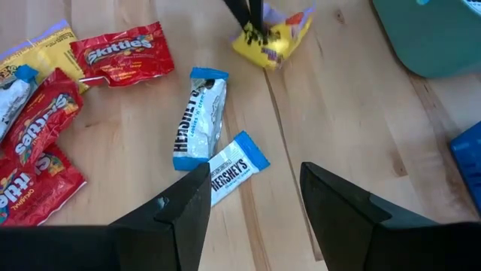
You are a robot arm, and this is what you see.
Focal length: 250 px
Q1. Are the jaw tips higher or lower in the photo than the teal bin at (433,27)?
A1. Lower

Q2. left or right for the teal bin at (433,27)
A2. Right

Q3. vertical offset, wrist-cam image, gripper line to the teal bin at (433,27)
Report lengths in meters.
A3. 0.066 m up

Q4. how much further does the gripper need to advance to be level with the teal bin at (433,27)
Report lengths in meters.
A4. 0.081 m

